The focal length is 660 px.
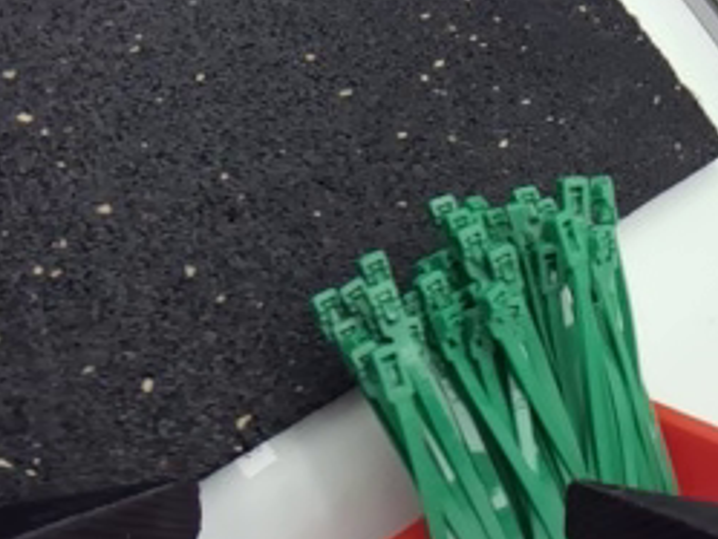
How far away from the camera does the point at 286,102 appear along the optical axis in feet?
0.919

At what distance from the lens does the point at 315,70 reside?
0.289m

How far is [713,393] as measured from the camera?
30.1 centimetres

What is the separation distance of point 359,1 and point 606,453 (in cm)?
23.8

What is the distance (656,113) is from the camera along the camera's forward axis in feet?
1.089

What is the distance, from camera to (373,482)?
0.817 ft

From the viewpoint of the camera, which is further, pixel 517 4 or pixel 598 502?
pixel 517 4

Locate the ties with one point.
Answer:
[488, 387]

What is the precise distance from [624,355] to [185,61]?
8.52 inches

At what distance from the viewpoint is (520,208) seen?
19.3 centimetres

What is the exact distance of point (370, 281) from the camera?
19.3 centimetres

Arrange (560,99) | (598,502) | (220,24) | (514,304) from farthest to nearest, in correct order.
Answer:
(560,99) > (220,24) > (514,304) > (598,502)

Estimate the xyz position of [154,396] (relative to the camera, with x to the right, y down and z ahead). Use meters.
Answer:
(-0.076, 0.046, 0.231)

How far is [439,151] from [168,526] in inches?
8.67

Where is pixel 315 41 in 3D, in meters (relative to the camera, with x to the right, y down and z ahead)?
(-0.021, -0.107, 0.294)

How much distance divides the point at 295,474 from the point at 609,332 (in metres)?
0.129

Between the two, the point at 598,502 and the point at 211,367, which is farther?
the point at 211,367

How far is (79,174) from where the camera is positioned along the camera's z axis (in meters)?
0.249
